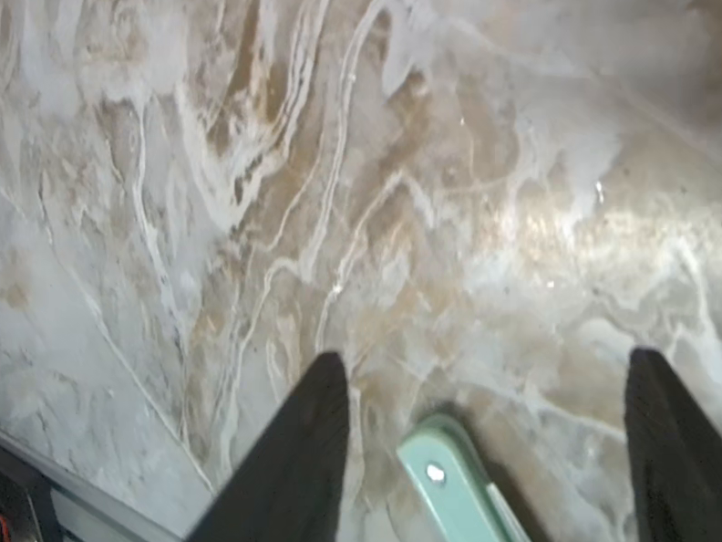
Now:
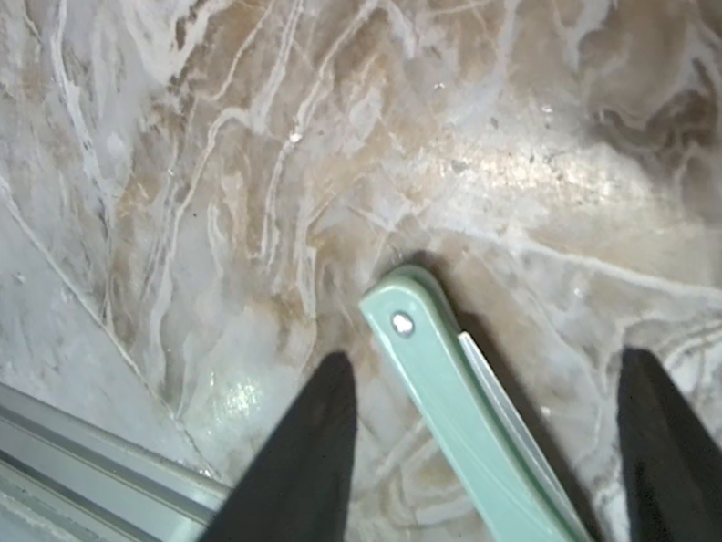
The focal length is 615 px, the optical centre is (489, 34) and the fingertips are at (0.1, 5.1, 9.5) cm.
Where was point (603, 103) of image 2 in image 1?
[598, 283]
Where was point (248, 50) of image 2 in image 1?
[295, 210]
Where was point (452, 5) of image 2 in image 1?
[463, 185]
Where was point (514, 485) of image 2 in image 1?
out of view
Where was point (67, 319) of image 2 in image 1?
[149, 433]
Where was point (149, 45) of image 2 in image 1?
[213, 198]
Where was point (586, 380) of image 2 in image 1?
[606, 537]
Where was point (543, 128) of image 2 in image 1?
[548, 300]
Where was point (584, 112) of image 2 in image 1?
[582, 289]
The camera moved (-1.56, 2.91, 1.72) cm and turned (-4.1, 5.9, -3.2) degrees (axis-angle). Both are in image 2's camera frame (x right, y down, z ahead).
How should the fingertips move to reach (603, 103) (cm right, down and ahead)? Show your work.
In image 1: (598, 283)
Lens distortion: small, but non-square pixels can throw off triangulation
Depth by eye ≈ 12.4 cm
Right of the camera = (x - centre x) × depth / focal length = (603 - 489) × 12.4 / 615 = 2.3 cm
Down from the camera = (y - centre y) × depth / focal length = (103 - 34) × 12.4 / 615 = 1.4 cm
Offset = (right, down, depth) - fingertips = (2.3, 1.4, 12.4) - (0.1, 5.1, 9.5) = (2.2, -3.7, 2.9) cm
Between the fingers? no
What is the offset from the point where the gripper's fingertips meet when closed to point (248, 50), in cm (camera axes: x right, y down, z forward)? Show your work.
In image 1: (295, 210)
Lens distortion: small, but non-square pixels can throw off triangulation
Depth by eye ≈ 17.0 cm
Right of the camera = (x - centre x) × depth / focal length = (248 - 489) × 17.0 / 615 = -6.7 cm
Down from the camera = (y - centre y) × depth / focal length = (50 - 34) × 17.0 / 615 = 0.4 cm
Offset = (right, down, depth) - fingertips = (-6.7, 0.4, 17.0) - (0.1, 5.1, 9.5) = (-6.8, -4.7, 7.5) cm
Between the fingers? no
